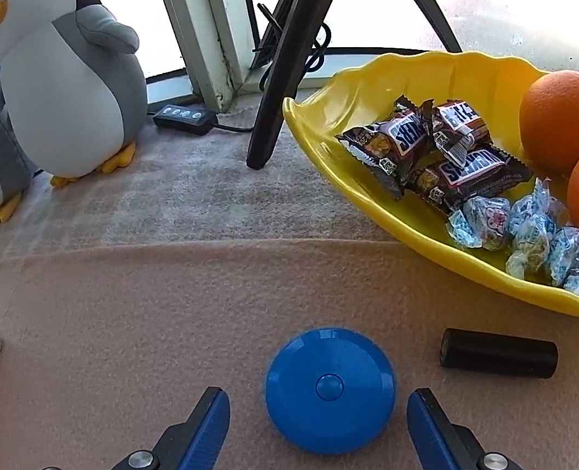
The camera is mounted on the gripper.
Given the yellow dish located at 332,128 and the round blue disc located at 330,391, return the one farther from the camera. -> I'd go with the yellow dish.
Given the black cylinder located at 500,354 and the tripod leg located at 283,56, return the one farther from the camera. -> I'd go with the tripod leg.
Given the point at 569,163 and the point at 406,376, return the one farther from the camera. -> I'd go with the point at 569,163.
